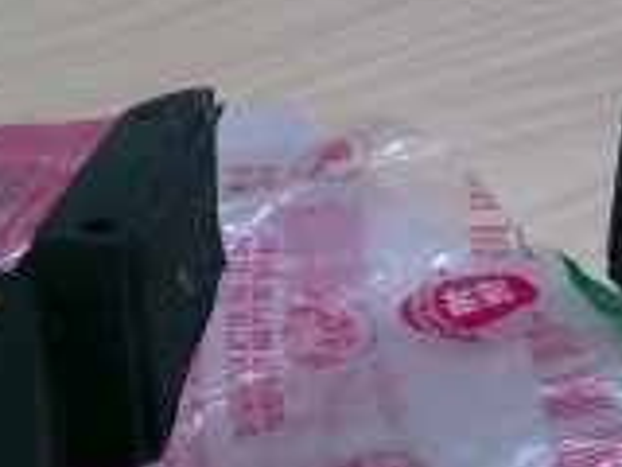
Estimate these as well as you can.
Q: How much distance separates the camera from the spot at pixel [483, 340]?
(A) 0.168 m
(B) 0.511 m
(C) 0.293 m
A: (A)
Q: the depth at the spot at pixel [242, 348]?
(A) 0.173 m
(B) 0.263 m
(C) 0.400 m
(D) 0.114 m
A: (A)
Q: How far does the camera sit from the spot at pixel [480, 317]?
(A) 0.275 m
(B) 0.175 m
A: (B)
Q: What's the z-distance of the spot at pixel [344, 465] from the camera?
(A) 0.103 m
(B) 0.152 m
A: (B)
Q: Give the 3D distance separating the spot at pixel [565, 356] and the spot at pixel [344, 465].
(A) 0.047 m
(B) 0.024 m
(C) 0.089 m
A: (A)
